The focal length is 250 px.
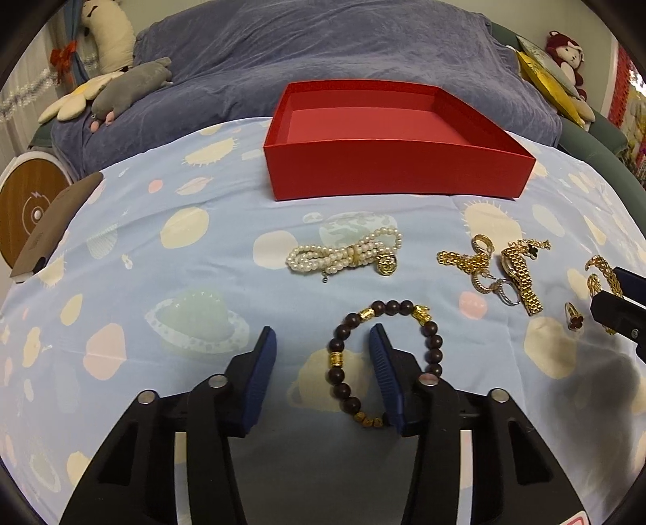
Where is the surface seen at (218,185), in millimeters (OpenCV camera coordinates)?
(-98, -80, 207)

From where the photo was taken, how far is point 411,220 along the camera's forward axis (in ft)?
0.556

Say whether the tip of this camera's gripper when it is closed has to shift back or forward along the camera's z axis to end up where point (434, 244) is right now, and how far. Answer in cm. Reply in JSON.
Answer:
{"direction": "forward", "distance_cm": 2.8}

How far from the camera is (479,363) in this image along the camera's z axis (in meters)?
0.110

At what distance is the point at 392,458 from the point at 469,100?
963 millimetres

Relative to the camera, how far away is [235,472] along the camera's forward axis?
3.24 inches

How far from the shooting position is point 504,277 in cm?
14.2

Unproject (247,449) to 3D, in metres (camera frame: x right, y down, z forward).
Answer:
(-0.036, 0.082, 0.090)

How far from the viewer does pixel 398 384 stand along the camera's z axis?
76 mm

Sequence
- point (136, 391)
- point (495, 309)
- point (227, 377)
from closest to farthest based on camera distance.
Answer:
point (227, 377)
point (136, 391)
point (495, 309)

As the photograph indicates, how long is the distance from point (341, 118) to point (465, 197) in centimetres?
20.6

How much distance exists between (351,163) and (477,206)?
115 millimetres

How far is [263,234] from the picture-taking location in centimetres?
16.8

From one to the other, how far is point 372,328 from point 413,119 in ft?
1.053

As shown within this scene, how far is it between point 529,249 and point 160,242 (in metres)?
0.301

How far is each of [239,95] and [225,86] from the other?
8.1 cm

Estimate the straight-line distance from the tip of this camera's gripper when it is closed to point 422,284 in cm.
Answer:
6.5

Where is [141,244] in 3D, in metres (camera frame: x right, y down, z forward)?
(-0.154, -0.023, 0.169)

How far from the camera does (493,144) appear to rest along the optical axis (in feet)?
0.680

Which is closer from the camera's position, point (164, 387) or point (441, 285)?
point (164, 387)

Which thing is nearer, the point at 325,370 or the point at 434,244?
the point at 325,370

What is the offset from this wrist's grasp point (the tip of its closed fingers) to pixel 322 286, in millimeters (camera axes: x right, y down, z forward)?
(-1, -26, 11)

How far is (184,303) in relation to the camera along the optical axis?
136 millimetres

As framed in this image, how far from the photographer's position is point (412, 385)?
7.5 cm

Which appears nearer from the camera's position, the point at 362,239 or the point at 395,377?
the point at 395,377

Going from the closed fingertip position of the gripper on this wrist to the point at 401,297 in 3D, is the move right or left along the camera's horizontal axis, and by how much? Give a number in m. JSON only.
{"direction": "right", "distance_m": 0.044}

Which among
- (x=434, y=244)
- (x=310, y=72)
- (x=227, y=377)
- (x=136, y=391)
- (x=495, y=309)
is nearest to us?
(x=227, y=377)
